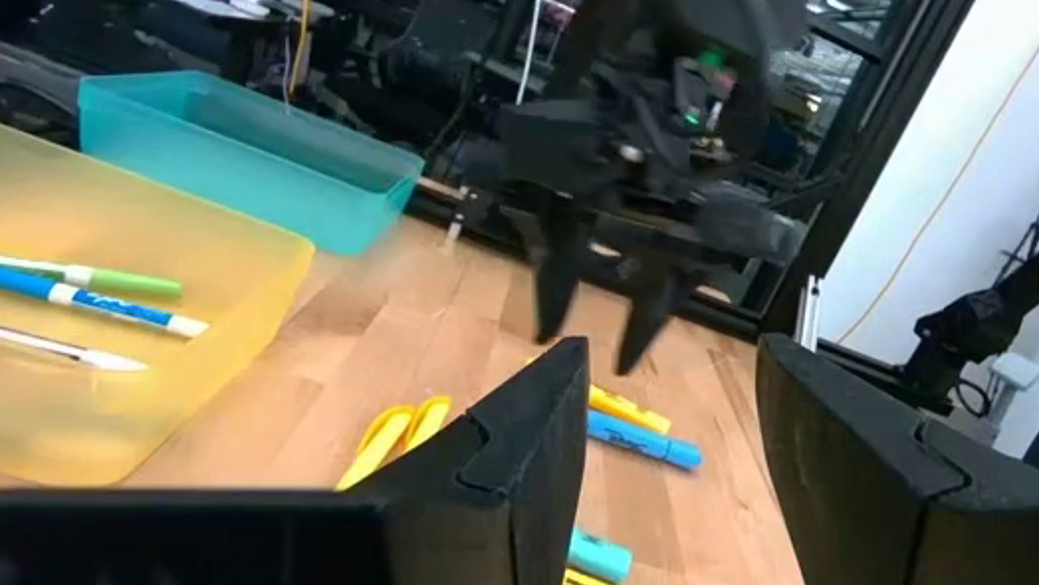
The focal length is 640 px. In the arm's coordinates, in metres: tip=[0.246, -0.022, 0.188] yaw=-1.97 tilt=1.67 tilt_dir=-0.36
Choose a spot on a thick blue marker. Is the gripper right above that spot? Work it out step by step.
Thick blue marker: pixel (617, 431)
Where the gripper would land: below the picture
Error right in the picture ≈ 0.069 m
Error up in the picture ≈ 0.319 m
Picture right, in the arm's axes = (cos(yaw), sin(yaw)) = (cos(-1.97), sin(-1.97)) = (-0.389, -0.921)
Picture up, in the arm's axes = (-sin(yaw), cos(yaw)) = (0.921, -0.389)
Move = error right × picture right + error up × picture up = 0.069 × (-0.389, -0.921) + 0.319 × (0.921, -0.389) = (0.267, -0.188) m
Target = tip + move = (0.246, -0.022) + (0.267, -0.188) = (0.513, -0.210) m
Distance to move = √(0.267² + (-0.188)²) = 0.327 m
Lined up (within 0.02 m)? 0.327 ≥ 0.02, so no
